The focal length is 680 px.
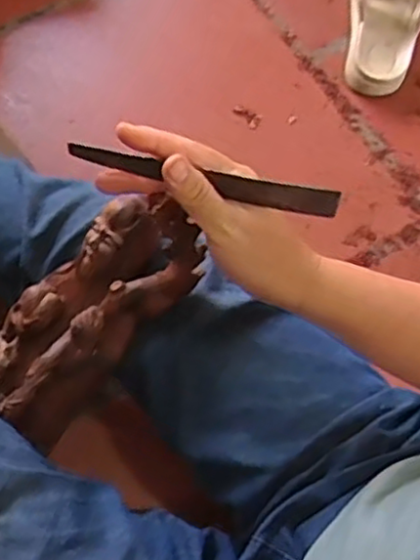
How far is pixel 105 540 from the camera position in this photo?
45.4 cm

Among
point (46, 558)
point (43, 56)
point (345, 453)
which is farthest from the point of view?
point (43, 56)

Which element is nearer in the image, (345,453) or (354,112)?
(345,453)

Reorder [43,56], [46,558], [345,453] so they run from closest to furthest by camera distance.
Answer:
[46,558] < [345,453] < [43,56]

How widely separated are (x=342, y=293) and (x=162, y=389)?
6.86 inches

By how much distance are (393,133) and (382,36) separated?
116 mm

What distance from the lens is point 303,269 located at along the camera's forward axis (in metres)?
0.420

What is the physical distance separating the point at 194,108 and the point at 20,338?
43.5 centimetres

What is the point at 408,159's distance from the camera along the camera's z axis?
82.2 centimetres

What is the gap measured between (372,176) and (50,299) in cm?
45.2

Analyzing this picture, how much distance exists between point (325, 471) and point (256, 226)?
189 mm

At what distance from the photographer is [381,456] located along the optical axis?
1.607 ft

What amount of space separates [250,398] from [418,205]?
387 mm

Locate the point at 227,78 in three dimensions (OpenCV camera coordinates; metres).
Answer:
(0.018, -0.246, 0.856)

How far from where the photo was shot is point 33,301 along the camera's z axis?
1.664ft

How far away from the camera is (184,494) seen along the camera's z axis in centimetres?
66.6

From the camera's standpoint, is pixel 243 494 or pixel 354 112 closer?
pixel 243 494

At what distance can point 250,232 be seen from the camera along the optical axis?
1.344 feet

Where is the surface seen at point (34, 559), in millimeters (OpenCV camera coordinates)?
(-114, 183, 426)

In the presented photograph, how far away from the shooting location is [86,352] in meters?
0.507

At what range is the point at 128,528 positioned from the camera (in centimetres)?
46.9

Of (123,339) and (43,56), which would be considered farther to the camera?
(43,56)

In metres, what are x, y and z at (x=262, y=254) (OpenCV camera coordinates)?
(0.030, -0.014, 0.413)
